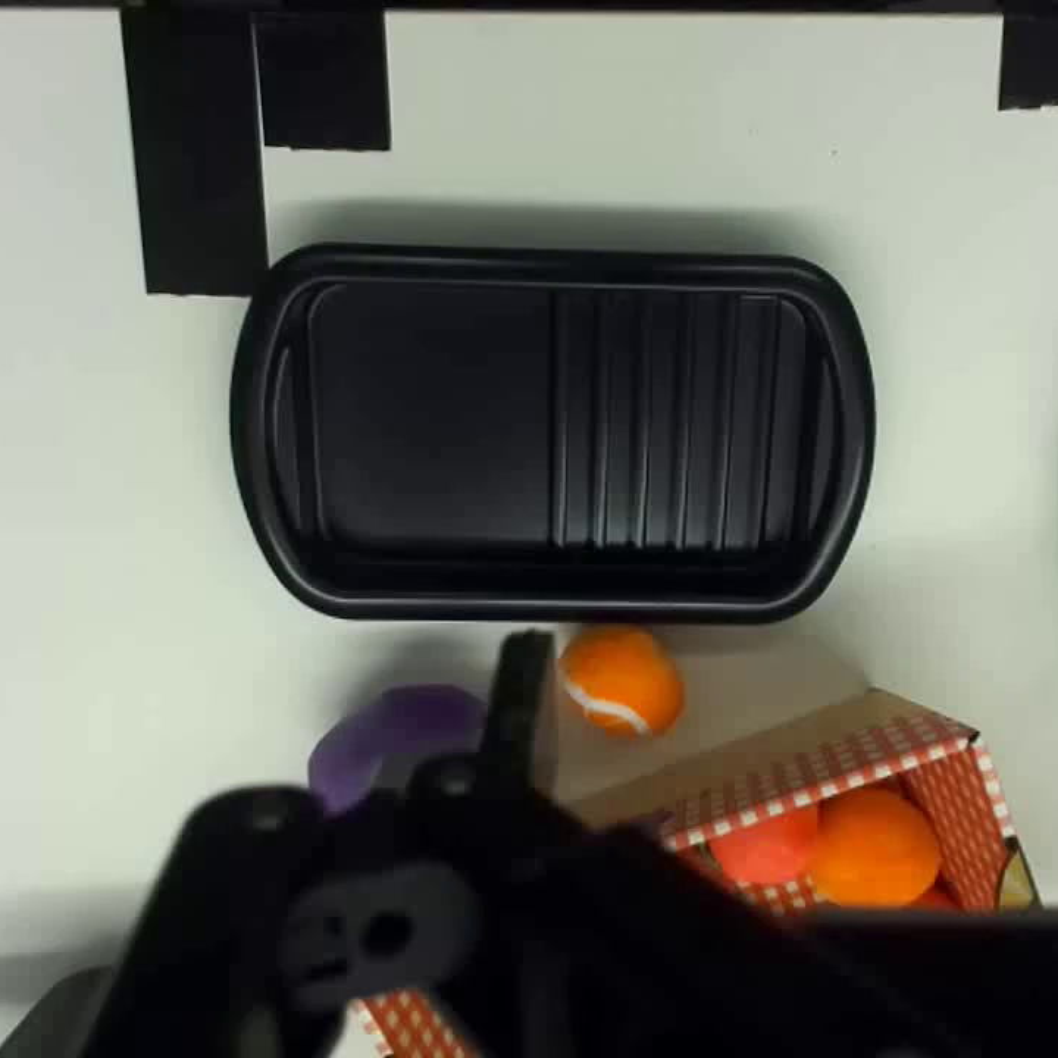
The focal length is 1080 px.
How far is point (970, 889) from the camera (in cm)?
47.1
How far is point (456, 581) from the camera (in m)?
0.461
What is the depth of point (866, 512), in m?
0.475
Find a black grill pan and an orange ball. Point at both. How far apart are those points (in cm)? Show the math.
Black grill pan: pixel (556, 428), depth ≈ 45.2 cm
Orange ball: pixel (622, 681), depth ≈ 44.5 cm
Gap in the image plane ≈ 10.9 cm
Depth gap = 45.2 − 44.5 = 0.7 cm
Distance = √(gap in the image plane² + depth gap²) = √(10.9² + 0.7²) = 10.9 cm
